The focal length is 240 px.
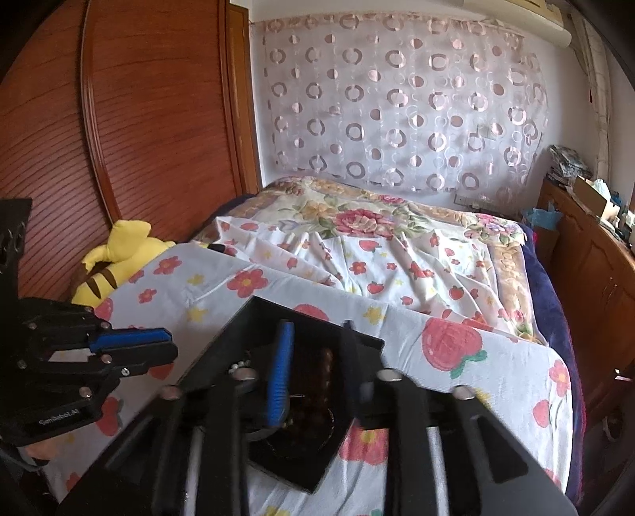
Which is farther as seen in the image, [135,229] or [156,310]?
[135,229]

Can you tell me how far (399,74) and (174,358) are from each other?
1.93 m

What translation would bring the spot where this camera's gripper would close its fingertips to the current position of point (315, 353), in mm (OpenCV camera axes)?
(-2, 41, 82)

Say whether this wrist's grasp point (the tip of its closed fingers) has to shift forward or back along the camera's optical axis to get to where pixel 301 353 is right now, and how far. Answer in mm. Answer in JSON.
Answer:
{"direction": "forward", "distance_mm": 87}

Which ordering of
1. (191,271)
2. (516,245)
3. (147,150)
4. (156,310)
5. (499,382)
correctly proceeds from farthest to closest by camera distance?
(516,245)
(147,150)
(191,271)
(156,310)
(499,382)

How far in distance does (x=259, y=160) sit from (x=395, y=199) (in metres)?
1.47

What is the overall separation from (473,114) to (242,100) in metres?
1.79

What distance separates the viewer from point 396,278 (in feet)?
2.31

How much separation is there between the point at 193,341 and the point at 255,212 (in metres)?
0.84

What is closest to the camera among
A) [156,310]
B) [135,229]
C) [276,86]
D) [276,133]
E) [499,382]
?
[499,382]

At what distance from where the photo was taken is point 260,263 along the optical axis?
27.84 inches

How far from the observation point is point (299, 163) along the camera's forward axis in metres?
1.99

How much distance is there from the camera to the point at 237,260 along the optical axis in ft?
1.20

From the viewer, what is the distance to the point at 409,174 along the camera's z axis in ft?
5.58

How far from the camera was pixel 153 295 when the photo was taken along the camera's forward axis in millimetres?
308

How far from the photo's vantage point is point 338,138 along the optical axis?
5.692 feet

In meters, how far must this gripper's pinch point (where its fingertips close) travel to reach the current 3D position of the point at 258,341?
0.13

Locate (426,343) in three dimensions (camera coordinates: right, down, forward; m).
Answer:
(0.118, 0.081, 0.234)

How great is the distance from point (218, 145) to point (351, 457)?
47.92 inches

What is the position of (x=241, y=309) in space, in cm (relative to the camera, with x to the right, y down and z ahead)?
(-6.7, 3.8, 21.0)

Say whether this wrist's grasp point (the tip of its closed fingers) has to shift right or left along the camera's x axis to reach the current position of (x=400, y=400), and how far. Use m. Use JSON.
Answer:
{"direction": "right", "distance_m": 0.025}

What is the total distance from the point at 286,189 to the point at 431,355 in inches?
44.29

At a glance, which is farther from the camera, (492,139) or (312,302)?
(492,139)

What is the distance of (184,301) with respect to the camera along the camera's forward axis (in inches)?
11.80

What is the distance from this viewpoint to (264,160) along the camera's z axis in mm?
2084

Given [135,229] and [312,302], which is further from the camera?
[135,229]

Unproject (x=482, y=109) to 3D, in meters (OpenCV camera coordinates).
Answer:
(1.158, -1.107, 1.140)
